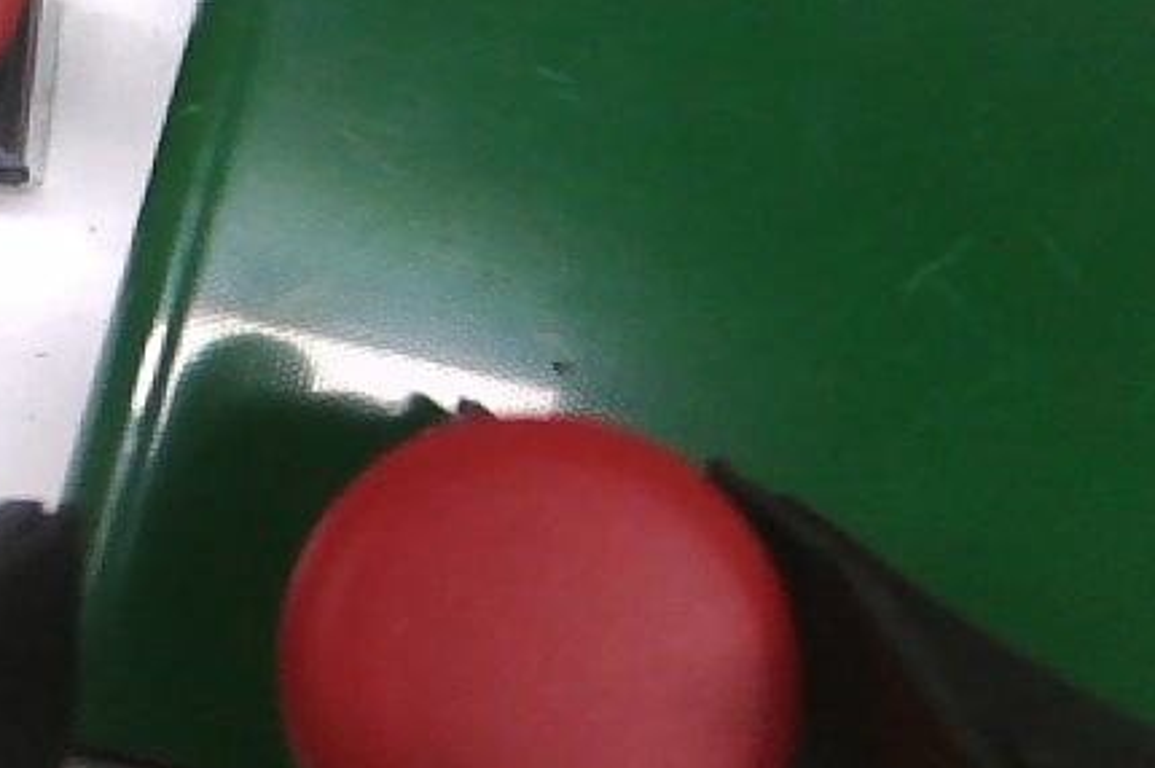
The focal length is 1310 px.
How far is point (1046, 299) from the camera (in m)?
0.184
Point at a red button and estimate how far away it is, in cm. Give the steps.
Location: (538, 653)
Endpoints: (283, 678), (799, 678)
Span in pixels = 799 - 283 = 516 px
Actual span ~ 3.9 cm
Distance from the camera = focal length * actual span / span in pixels = 1310 * 3.9 / 516 = 9.9 cm
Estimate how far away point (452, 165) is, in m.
0.175
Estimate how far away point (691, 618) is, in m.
0.100
